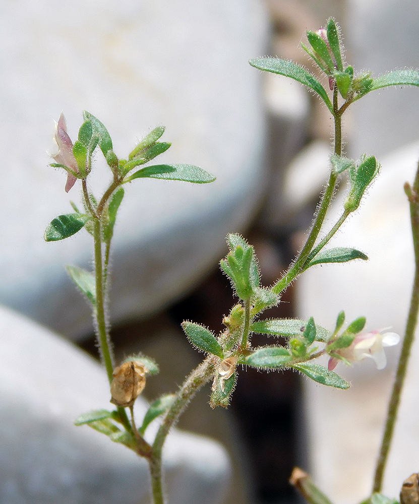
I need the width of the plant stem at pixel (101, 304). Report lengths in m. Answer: 0.001 m.
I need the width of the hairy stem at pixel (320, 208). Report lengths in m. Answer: 0.001 m.
